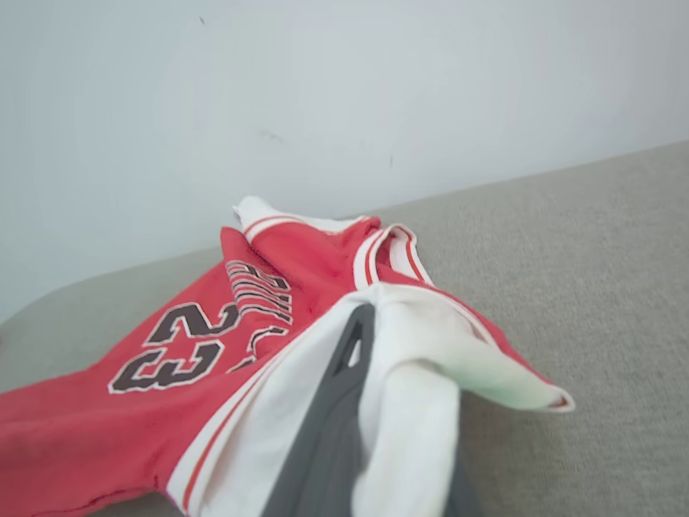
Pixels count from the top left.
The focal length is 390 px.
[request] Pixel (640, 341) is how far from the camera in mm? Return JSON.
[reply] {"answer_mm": 171}
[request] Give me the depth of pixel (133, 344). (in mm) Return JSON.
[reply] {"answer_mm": 304}
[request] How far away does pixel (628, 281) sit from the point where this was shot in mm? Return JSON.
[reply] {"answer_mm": 202}
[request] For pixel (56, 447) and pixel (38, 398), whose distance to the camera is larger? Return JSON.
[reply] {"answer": "pixel (38, 398)"}
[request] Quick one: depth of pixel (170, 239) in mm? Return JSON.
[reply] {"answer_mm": 765}
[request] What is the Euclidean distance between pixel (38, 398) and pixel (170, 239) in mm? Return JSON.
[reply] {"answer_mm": 545}
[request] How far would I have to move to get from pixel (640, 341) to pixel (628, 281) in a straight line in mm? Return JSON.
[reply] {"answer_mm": 45}
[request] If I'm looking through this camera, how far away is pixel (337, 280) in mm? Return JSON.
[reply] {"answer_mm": 266}
